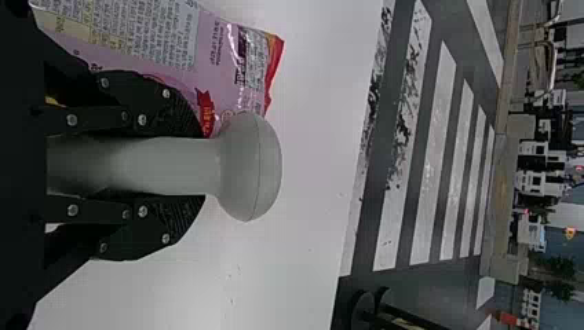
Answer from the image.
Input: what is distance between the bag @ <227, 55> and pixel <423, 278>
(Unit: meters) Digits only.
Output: 3.38
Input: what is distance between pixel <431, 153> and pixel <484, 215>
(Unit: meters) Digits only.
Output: 3.08
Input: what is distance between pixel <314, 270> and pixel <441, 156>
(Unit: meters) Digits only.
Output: 3.16
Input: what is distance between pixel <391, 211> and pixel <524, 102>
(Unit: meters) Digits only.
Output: 4.83
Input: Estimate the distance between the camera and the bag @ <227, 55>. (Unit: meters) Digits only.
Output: 0.24
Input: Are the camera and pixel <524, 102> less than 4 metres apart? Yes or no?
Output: no
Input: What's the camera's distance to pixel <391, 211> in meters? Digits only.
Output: 2.38
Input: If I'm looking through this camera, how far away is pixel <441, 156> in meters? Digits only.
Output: 3.19
